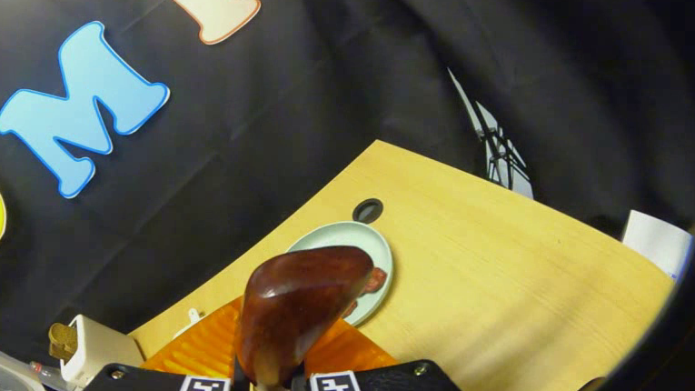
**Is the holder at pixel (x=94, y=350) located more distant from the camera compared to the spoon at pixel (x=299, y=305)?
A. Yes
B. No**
A. Yes

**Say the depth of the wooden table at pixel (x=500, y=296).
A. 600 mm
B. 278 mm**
B. 278 mm

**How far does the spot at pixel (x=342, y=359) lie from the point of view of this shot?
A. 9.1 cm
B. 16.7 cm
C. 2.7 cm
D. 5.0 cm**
A. 9.1 cm

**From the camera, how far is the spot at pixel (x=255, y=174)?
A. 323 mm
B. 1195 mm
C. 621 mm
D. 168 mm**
C. 621 mm

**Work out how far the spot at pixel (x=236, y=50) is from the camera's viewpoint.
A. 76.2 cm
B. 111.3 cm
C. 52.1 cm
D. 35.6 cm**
C. 52.1 cm

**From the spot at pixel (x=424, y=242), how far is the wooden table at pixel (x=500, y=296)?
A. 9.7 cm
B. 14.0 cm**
B. 14.0 cm

